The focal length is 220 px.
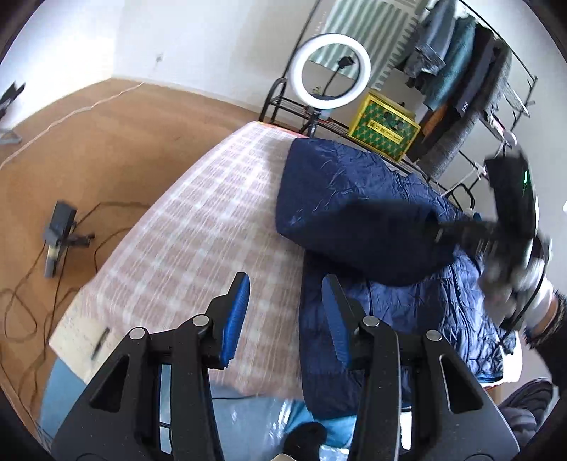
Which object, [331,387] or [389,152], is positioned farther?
[389,152]

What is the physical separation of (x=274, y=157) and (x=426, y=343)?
487mm

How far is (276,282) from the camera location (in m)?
0.284

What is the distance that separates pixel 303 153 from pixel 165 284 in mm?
376

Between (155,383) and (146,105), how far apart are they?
1.604 m

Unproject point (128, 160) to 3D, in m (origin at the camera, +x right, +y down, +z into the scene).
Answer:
(-0.675, -0.290, 0.743)

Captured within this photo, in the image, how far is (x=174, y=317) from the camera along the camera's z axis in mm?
212

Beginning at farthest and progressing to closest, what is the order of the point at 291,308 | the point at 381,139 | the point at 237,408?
the point at 381,139
the point at 291,308
the point at 237,408

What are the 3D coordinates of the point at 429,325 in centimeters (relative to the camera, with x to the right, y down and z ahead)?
(21.1, 14.2, 24.5)

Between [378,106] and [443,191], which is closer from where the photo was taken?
[378,106]

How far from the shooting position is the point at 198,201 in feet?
1.100

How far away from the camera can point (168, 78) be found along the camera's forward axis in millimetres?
1287

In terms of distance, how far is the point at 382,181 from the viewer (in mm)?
549

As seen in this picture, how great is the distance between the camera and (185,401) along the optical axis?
0.128ft

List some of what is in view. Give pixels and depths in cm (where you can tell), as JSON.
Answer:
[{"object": "ring light", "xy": [335, 71]}, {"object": "wooden floor", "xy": [117, 149], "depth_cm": 75.8}, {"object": "clothes rack", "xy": [460, 64]}, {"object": "open notebook", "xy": [83, 339]}, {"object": "checked blanket", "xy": [198, 234], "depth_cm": 29.5}, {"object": "navy jacket", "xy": [358, 213]}]

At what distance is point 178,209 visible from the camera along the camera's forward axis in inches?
12.23

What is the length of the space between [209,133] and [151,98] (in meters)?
0.697

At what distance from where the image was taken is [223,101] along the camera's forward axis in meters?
1.429
